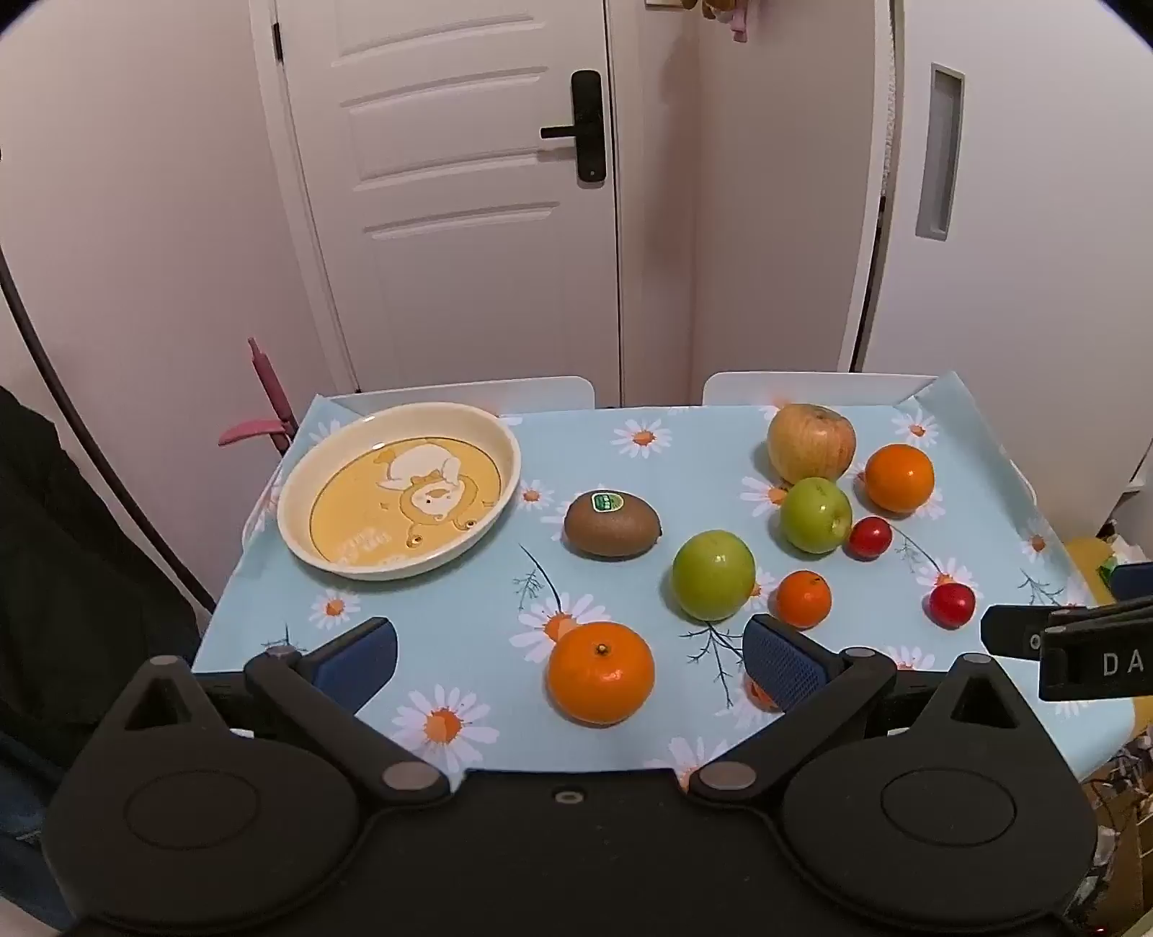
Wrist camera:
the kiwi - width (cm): 4.6
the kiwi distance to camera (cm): 35.4
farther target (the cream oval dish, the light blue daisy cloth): cream oval dish
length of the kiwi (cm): 6.6
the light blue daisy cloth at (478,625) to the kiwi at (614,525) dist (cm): 11.1
